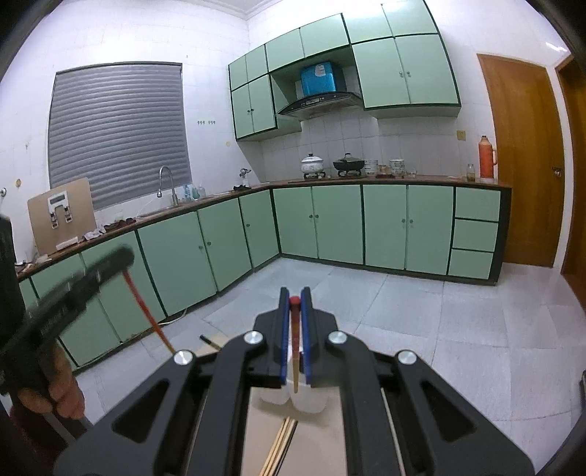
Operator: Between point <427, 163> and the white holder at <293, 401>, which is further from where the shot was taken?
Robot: point <427, 163>
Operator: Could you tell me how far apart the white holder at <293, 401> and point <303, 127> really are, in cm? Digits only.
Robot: 253
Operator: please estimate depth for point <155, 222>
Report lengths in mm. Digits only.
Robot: 1288
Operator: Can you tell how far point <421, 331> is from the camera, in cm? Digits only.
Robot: 107
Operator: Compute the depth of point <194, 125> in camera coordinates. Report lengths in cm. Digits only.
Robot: 194
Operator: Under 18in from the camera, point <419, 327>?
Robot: No.
